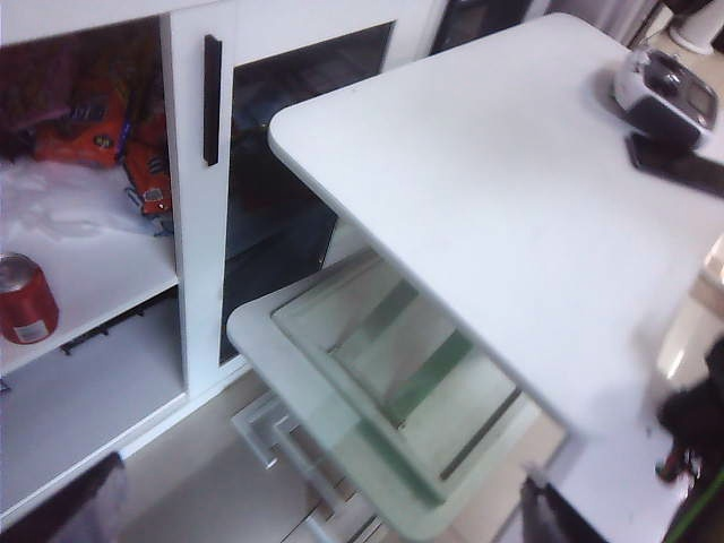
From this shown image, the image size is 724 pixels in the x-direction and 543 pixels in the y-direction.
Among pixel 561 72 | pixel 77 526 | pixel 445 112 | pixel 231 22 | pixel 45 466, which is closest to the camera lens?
pixel 77 526

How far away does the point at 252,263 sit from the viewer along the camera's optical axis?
88.6 cm

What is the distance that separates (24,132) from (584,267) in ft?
2.608

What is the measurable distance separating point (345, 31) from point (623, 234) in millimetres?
398

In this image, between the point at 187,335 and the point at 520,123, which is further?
the point at 187,335

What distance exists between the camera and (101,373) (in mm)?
1038

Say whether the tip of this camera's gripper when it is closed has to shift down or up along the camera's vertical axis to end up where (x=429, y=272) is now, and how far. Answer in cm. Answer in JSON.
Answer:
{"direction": "up", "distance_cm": 3.9}

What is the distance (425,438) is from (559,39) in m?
0.684

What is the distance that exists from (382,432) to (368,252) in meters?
0.354

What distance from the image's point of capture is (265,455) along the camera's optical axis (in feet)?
3.615

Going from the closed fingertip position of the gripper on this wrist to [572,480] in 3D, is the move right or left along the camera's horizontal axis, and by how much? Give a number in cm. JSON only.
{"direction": "right", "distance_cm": 17.4}

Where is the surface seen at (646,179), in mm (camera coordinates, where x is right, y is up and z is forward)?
(351, 120, 660)

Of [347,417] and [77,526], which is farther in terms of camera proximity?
[347,417]

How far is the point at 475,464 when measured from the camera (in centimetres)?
76.1

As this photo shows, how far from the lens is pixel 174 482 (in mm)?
1037

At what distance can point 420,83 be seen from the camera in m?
0.667

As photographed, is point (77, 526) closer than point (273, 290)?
Yes

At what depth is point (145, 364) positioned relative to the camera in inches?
42.19

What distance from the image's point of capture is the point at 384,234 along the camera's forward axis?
1.619 ft

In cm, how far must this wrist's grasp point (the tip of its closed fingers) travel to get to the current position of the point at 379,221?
41.7

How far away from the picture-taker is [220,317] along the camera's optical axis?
0.895 m

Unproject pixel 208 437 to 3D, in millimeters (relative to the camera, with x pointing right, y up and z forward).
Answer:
(-349, -353, 1106)

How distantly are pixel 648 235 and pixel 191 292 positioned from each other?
0.616 metres

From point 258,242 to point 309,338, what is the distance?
0.182 meters

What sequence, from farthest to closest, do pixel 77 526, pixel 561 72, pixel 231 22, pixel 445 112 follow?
pixel 561 72 → pixel 445 112 → pixel 231 22 → pixel 77 526

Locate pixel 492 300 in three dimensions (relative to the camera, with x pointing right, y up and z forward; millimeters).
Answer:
(112, -25, 477)

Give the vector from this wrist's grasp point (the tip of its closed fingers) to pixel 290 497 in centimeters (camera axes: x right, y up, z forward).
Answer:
(-16.0, -42.9, 97.9)
